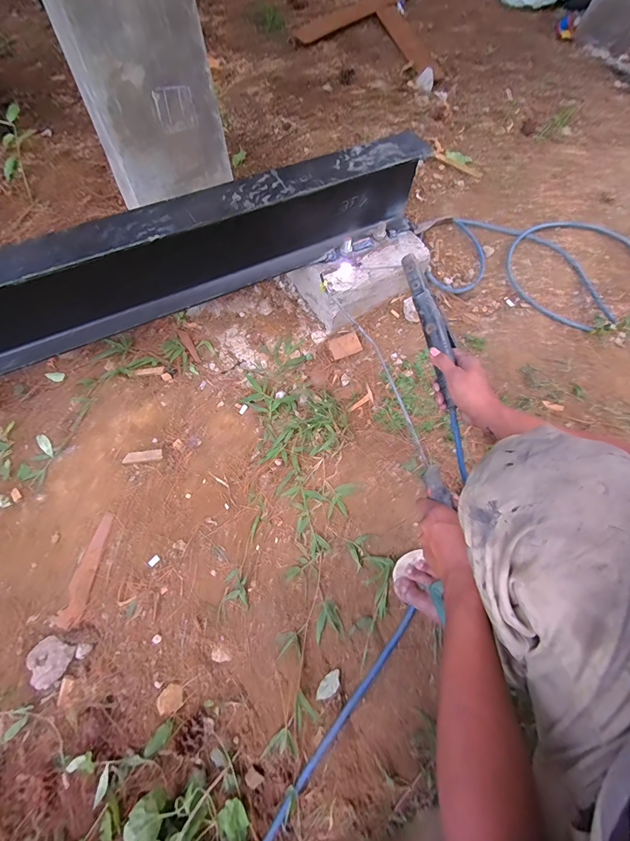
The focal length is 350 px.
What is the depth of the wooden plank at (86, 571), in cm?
63.6
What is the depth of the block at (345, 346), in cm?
76.6
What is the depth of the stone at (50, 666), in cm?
58.7
